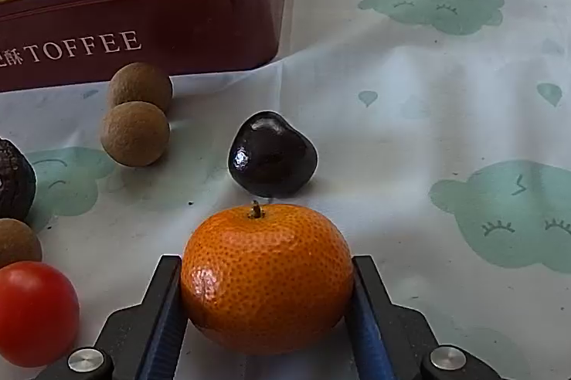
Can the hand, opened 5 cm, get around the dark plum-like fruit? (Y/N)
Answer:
Y
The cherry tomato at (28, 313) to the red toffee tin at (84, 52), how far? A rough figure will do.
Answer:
13 cm
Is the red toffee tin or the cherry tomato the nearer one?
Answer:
the cherry tomato
